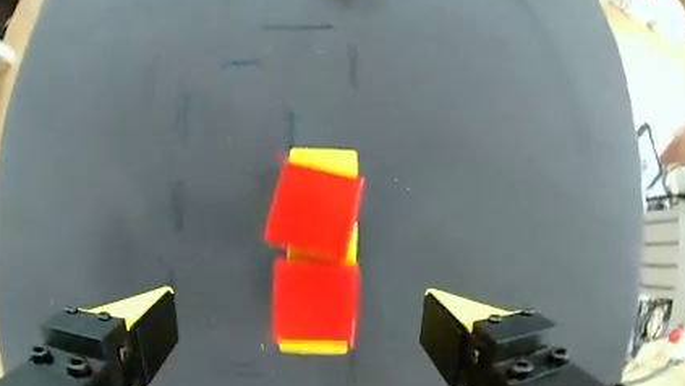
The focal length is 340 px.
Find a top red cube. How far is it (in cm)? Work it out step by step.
Location: (311, 218)
Edge pixels: (272, 201), (355, 222)
Size in the image = √((355 − 272)² + (222 − 201)²) = 86 px
Real size ≈ 3.0 cm
Distance from the camera = focal length × real size ÷ size in the image = 340 × 3.0 ÷ 86 = 11.9 cm
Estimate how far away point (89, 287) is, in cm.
22.8
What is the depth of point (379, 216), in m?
0.23
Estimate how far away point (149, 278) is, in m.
0.23
